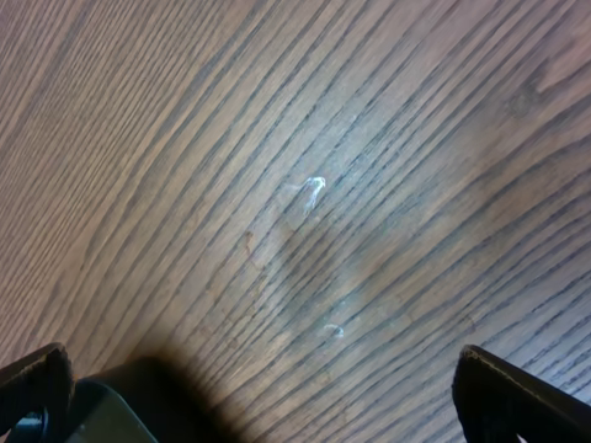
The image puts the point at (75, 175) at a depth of 22.9 centimeters.
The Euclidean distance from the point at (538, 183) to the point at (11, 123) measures 29.2 centimeters.
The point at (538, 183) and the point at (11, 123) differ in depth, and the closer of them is the point at (538, 183).
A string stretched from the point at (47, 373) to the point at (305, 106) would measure 14.9 centimeters.
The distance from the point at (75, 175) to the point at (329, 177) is 15.3 centimeters.
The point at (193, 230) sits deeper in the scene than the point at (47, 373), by 13.0 centimeters.
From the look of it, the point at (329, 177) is 18.8 centimeters from the camera.
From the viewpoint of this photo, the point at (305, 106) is 18.8 centimeters away.
